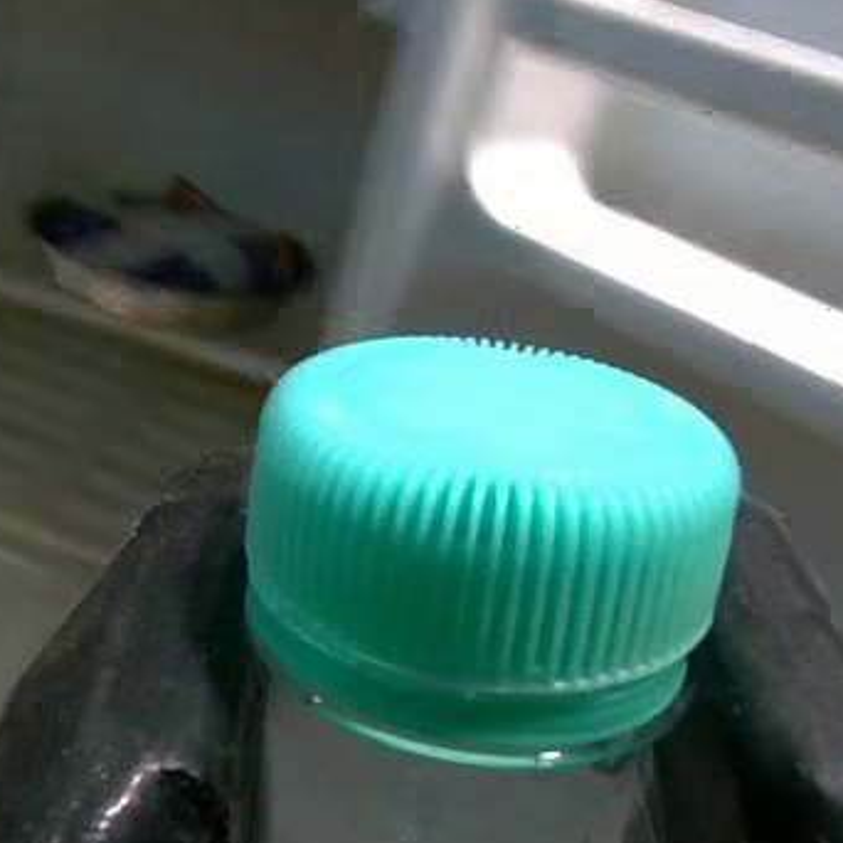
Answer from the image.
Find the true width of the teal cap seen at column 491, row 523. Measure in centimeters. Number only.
3.1

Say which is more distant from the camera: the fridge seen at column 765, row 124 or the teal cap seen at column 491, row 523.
fridge

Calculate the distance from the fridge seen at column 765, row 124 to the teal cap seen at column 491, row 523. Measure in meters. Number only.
0.159

